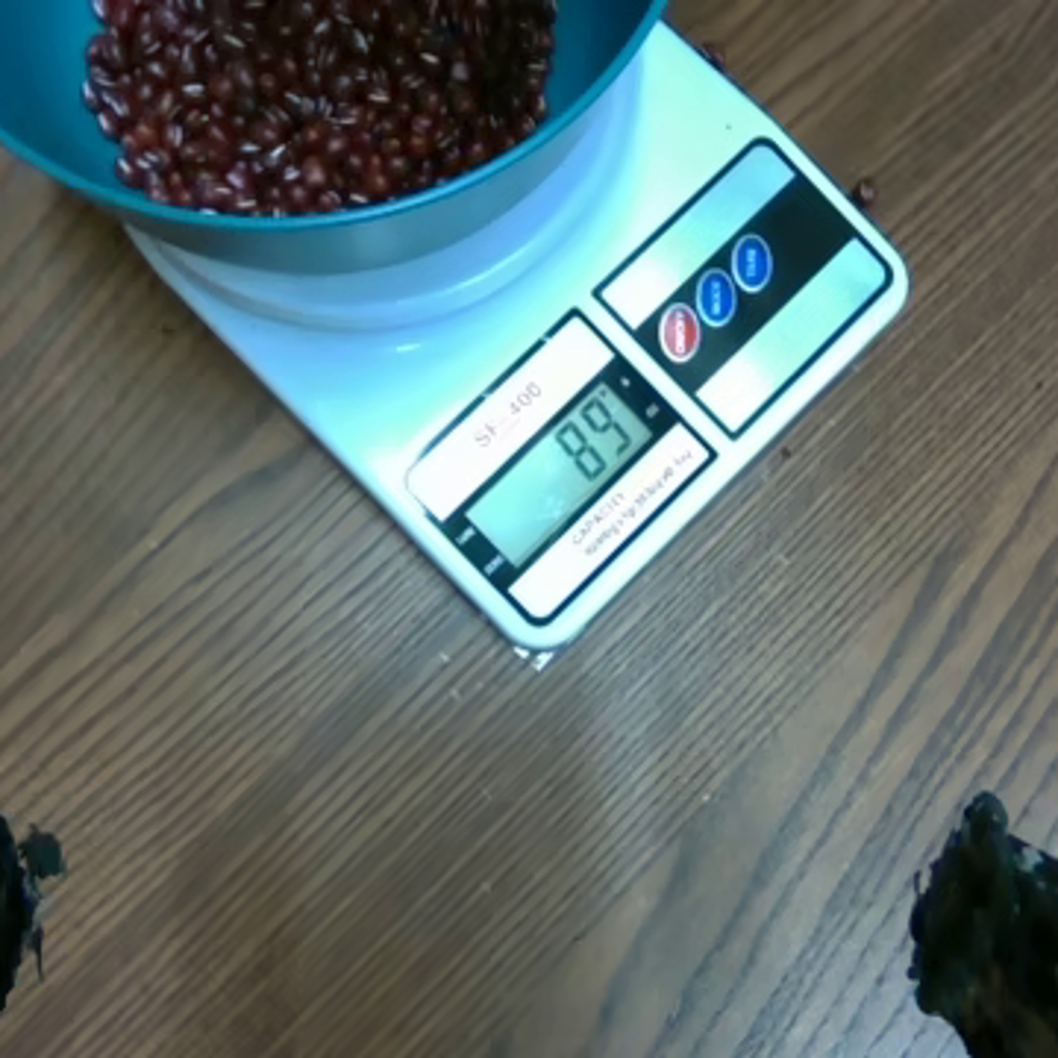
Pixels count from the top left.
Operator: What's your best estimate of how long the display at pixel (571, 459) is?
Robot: 5.1 cm.
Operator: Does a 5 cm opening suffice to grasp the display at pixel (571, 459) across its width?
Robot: Yes.
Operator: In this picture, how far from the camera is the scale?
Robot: 25.5 cm.
